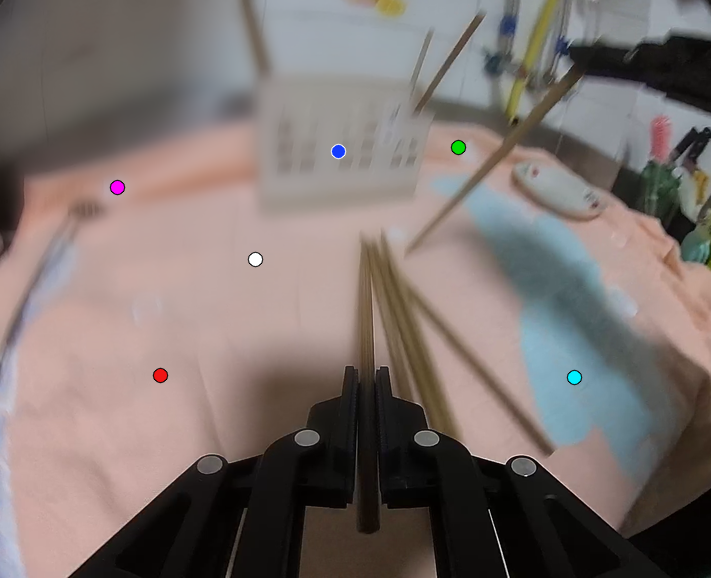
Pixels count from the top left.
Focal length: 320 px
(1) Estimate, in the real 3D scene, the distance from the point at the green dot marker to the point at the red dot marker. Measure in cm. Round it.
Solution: 52
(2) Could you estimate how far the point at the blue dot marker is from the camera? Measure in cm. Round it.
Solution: 29
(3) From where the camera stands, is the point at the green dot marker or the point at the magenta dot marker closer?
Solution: point at the magenta dot marker
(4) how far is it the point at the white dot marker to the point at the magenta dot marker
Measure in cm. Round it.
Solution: 26
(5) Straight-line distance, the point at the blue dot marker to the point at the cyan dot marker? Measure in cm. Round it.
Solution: 29
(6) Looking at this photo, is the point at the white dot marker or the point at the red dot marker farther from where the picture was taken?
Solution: point at the white dot marker
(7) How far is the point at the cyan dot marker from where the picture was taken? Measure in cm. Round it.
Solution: 19
